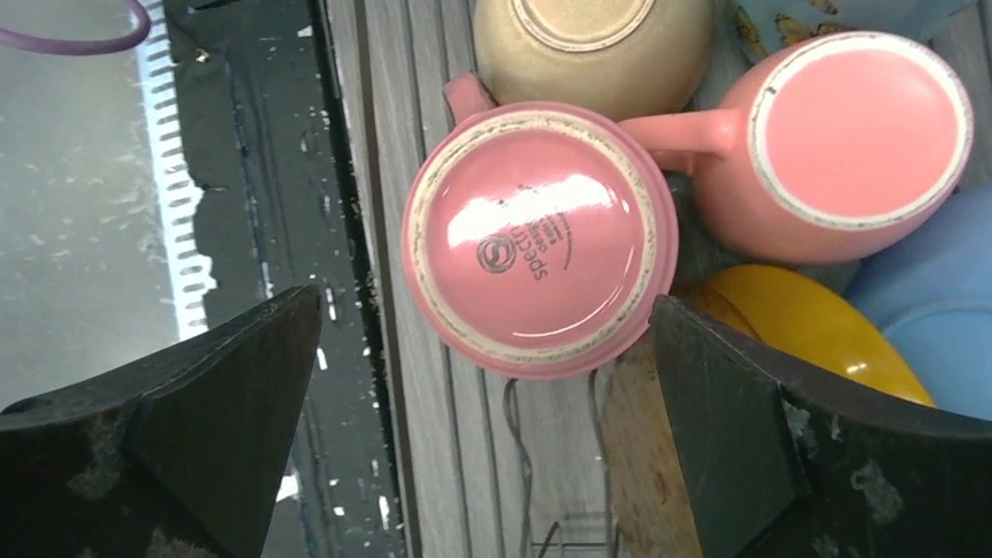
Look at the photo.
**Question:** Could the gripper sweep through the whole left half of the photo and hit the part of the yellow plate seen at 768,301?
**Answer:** No.

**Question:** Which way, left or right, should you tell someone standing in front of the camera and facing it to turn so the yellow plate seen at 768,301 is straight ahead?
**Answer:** Left.

